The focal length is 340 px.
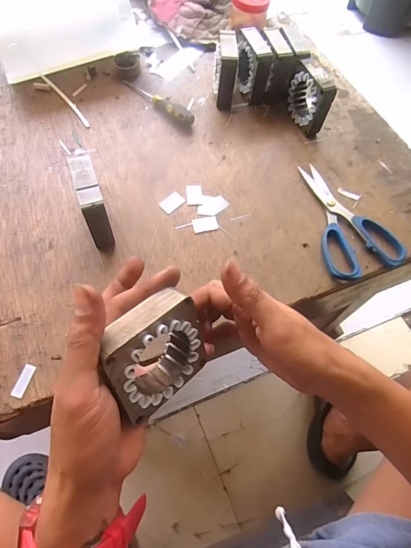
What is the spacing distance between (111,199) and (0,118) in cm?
21.5

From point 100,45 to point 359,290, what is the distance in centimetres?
56.1

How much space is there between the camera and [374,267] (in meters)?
0.41

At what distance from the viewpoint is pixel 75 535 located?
0.20 meters

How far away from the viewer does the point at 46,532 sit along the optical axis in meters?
0.20

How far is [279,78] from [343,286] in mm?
325

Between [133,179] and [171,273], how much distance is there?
0.25 meters

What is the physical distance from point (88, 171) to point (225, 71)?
26.5 cm

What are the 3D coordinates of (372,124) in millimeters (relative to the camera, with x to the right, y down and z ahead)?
(260, -233, 530)

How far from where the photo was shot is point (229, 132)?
0.50 meters

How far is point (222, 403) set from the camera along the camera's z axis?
79.3 centimetres

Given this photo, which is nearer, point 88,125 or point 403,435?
point 403,435

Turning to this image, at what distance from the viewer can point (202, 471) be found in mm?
727

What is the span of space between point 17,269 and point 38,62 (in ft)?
1.14

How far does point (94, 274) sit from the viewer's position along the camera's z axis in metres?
0.38

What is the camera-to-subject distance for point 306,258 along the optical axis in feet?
1.35

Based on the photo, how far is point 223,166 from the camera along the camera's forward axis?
46.8cm

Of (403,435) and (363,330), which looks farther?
(363,330)

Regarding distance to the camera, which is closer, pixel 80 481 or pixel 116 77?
pixel 80 481

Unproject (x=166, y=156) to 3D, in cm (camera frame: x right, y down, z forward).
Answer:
(-5.3, -16.3, 46.9)

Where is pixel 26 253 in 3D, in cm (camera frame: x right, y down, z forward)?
(-20.4, -2.3, 38.7)

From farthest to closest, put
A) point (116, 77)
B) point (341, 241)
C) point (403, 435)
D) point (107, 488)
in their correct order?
point (116, 77) > point (341, 241) > point (403, 435) > point (107, 488)

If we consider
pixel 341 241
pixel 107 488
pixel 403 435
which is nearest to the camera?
pixel 107 488
